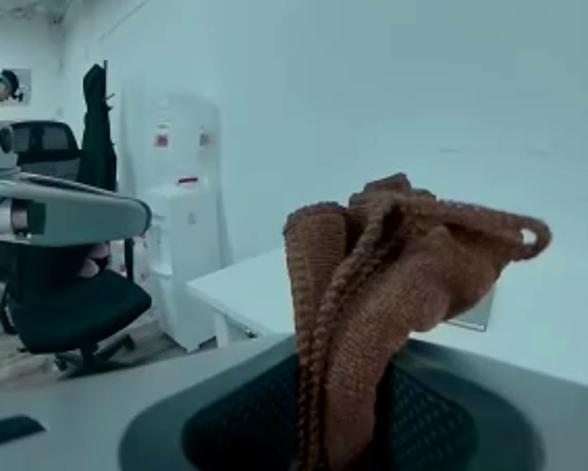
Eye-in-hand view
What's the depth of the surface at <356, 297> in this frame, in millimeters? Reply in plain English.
Relative to the camera, the surface at <356, 297> sits at a depth of 93 mm.
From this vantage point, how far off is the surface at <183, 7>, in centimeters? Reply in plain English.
The depth of the surface at <183, 7> is 160.4 cm.
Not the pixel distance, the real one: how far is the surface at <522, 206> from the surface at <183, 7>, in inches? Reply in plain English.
The surface at <522, 206> and the surface at <183, 7> are 81.5 in apart.
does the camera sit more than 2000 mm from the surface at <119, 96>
yes
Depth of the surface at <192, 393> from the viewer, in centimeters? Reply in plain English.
The z-distance from the camera to the surface at <192, 393> is 7.5 cm.
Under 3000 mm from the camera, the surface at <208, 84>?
yes
